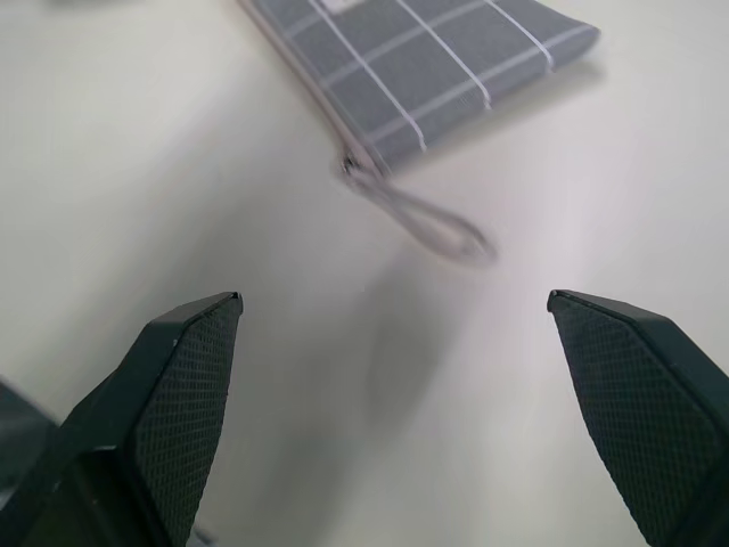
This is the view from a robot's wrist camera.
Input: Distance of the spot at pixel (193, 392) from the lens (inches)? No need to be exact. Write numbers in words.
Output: three inches
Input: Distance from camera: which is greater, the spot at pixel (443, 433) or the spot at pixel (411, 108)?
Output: the spot at pixel (411, 108)
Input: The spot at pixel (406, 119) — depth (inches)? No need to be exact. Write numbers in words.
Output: seven inches
